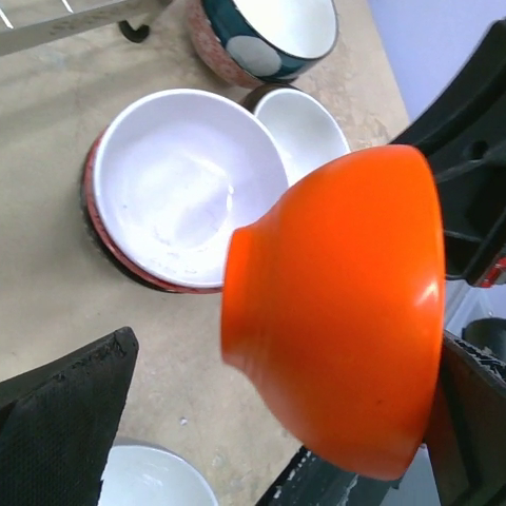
The lateral offset of the teal-patterned bowl at <265, 32> from the gripper fingertips is 1.9 cm to the left.
To be level with the teal-patterned bowl at <265, 32>, the gripper must still advance 25.3 cm.
The left/right displacement of the orange bowl at <334, 315> relative to the tool tip is 1.6 cm to the right.
